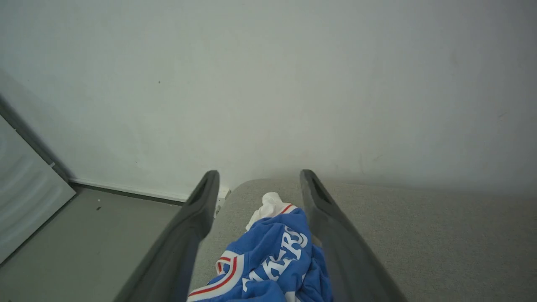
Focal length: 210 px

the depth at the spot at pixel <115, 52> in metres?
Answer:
Along the camera's viewing axis, the spot at pixel <115, 52> is 0.545 m out.
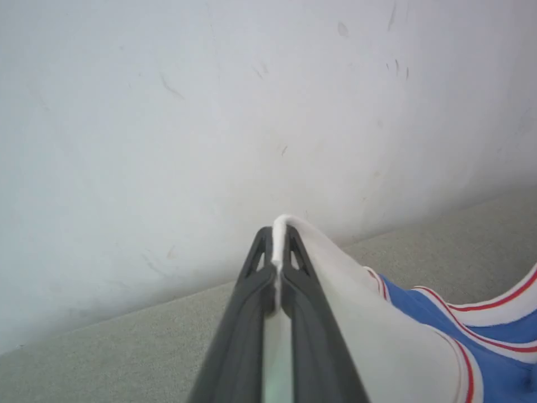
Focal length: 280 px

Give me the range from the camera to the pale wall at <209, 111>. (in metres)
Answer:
The distance between the camera and the pale wall at <209, 111> comes out to 0.322 m.
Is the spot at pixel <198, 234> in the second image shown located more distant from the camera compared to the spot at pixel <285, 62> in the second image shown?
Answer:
Yes.
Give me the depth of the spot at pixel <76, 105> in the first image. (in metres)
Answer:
The z-distance from the camera to the spot at pixel <76, 105> in the first image is 0.747 m.
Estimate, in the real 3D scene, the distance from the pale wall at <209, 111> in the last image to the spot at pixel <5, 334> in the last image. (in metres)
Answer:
The pale wall at <209, 111> in the last image and the spot at pixel <5, 334> in the last image sit about 0.523 m from each other.
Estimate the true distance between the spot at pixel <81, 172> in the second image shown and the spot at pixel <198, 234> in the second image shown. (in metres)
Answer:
The Euclidean distance from the spot at pixel <81, 172> in the second image shown to the spot at pixel <198, 234> in the second image shown measures 0.169 m.
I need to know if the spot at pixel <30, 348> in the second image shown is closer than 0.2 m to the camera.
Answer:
No.
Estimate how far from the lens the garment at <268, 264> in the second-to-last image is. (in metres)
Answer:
From the lens, the garment at <268, 264> in the second-to-last image is about 0.279 m away.
